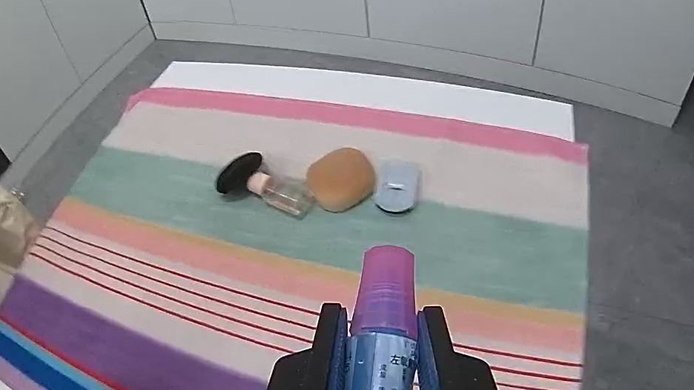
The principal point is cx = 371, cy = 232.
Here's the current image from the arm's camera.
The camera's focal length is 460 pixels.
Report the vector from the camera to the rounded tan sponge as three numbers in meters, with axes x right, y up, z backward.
(-0.029, 0.020, -0.414)
